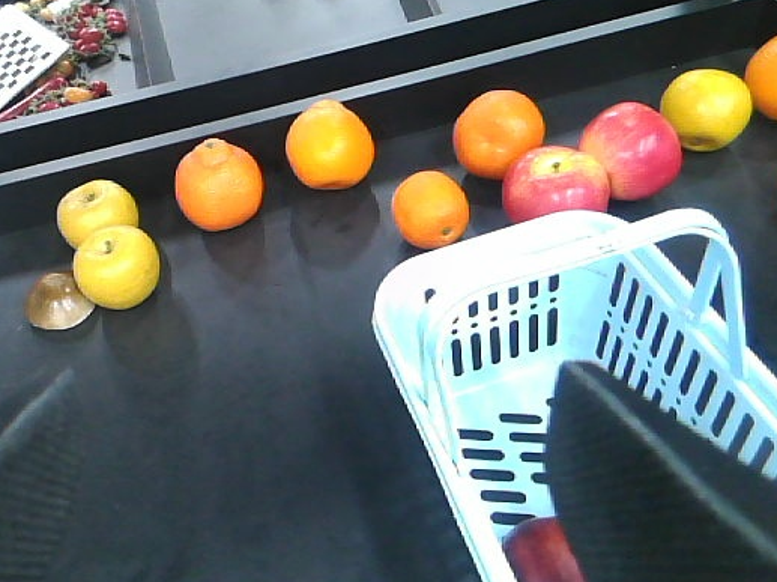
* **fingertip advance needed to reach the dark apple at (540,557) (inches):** 10
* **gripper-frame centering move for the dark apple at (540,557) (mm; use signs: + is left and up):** [-137, -276]
